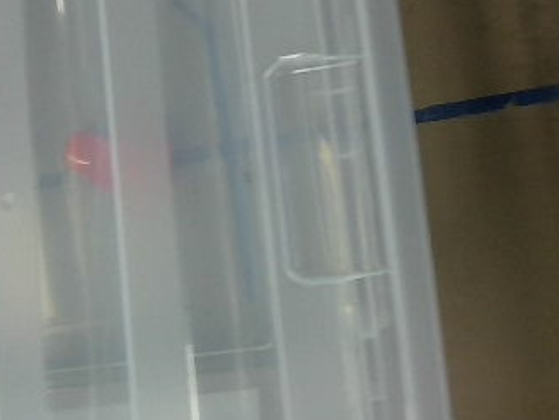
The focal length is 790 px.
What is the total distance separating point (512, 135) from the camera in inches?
19.64

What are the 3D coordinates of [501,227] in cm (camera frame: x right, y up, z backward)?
(14.1, -1.1, -51.0)

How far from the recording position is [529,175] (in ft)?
1.653

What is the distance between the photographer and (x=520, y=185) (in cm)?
50.5

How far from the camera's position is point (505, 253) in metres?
0.513

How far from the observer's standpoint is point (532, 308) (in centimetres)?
52.0

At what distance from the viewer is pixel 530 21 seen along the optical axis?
48.6 cm

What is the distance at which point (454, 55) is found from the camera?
19.25 inches

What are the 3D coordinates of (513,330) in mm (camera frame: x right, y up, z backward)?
(151, -77, -522)

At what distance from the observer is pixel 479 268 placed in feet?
1.687

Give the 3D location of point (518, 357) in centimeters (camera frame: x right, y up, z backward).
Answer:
(15.5, -9.5, -52.6)

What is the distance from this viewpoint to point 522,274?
1.691ft
